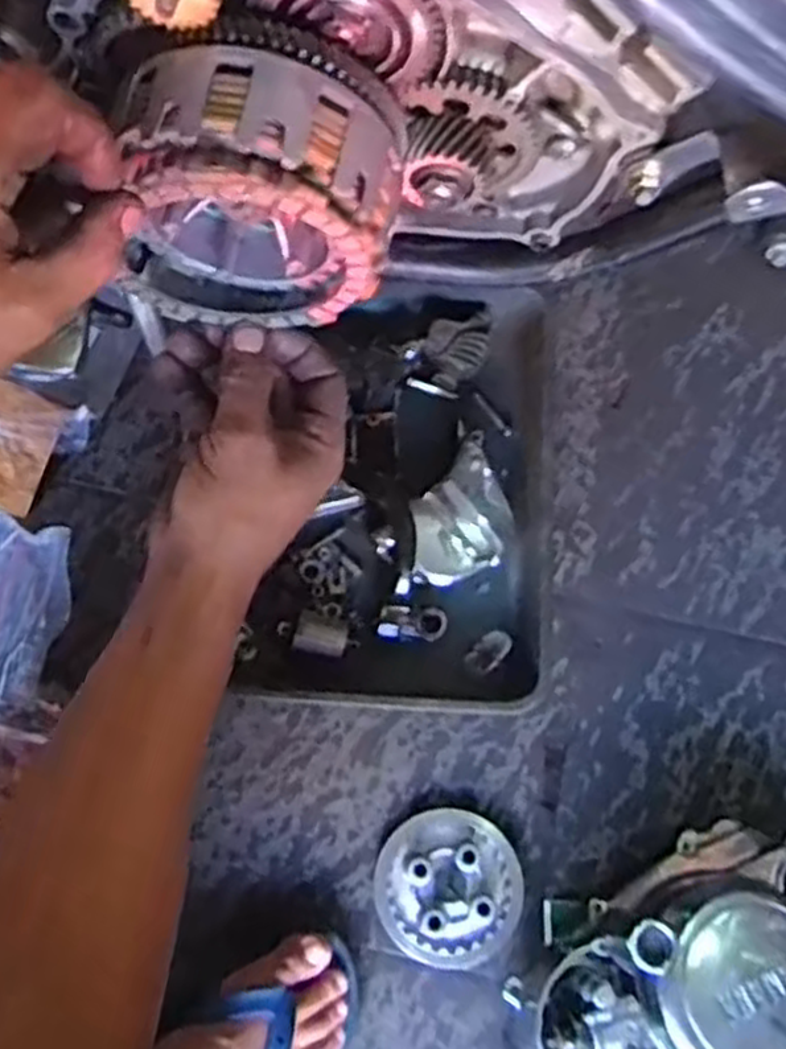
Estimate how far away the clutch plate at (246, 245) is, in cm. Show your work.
Edges: (135, 235), (391, 235)
Physical size ≈ 10.7 cm
Size in the image = 391 - 135 = 256 px
Focal length ≈ 940 px
Distance = focal length × physical size / size in the image = 940 × 10.7 / 256 = 39.3 cm
